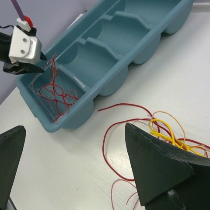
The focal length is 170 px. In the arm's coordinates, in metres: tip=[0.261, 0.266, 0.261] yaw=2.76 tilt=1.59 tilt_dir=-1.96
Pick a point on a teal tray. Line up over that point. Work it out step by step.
Teal tray: at (84, 111)
Spot straight below the gripper: (138, 193)
Error right in the picture ~ -0.075 m
Error up in the picture ~ 0.174 m
Picture right, in the arm's axes = (cos(yaw), sin(yaw)) = (cos(2.76), sin(2.76)) = (-0.928, 0.372)
Picture up, in the arm's axes = (-sin(yaw), cos(yaw)) = (-0.372, -0.928)
Move = error right * picture right + error up * picture up = -0.075 * (-0.928, 0.372) + 0.174 * (-0.372, -0.928) = (0.005, -0.189) m
Target = tip + move = (0.261, 0.266) + (0.005, -0.189) = (0.266, 0.077) m
Length of the move = sqrt(0.005**2 + (-0.189)**2) = 0.189 m
Lined up before the move (within 0.02 m)? 0.189 >= 0.02, so no
